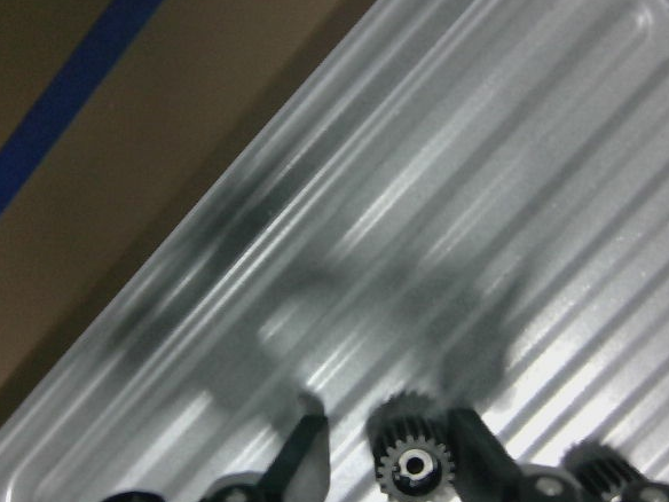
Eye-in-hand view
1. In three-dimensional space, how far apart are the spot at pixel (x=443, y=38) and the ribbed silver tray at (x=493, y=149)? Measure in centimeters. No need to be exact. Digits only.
3
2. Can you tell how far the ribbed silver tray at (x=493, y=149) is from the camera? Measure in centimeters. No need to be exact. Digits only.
14
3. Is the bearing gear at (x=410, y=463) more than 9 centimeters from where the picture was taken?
yes
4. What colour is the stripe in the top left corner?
Dark blue
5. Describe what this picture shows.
A close view looks down on a ribbed grey tray lying on a brown surface, with a small dark toothed gear and other dark parts along the bottom edge.
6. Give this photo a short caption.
Small gear above a ribbed tray
